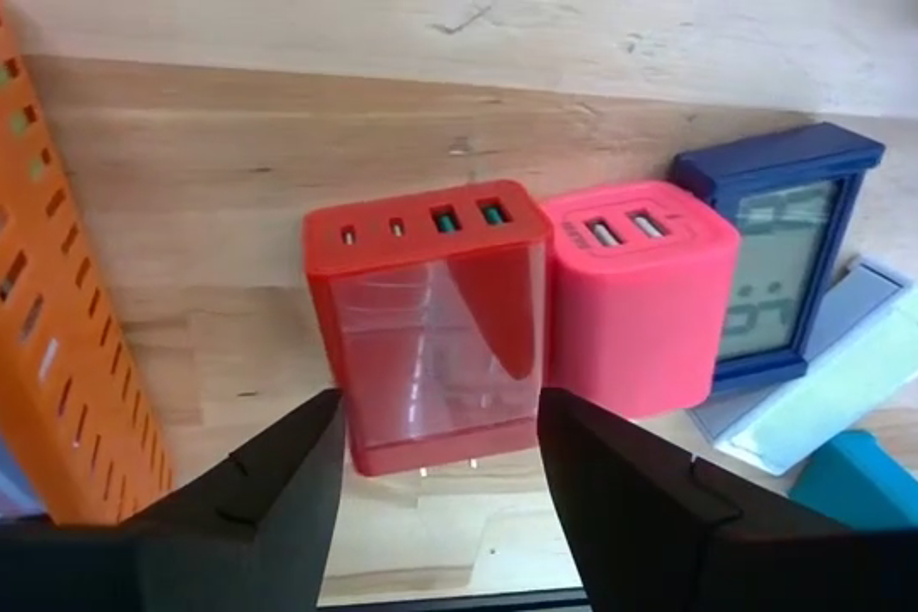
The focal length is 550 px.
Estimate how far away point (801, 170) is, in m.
0.106
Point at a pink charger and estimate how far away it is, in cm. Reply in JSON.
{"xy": [638, 298], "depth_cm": 9.7}
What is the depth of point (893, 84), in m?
0.110
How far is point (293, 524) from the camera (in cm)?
6.9
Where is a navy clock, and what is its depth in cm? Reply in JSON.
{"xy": [782, 255], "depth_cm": 11.9}
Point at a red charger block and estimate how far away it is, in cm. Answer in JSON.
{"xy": [425, 315], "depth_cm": 10.1}
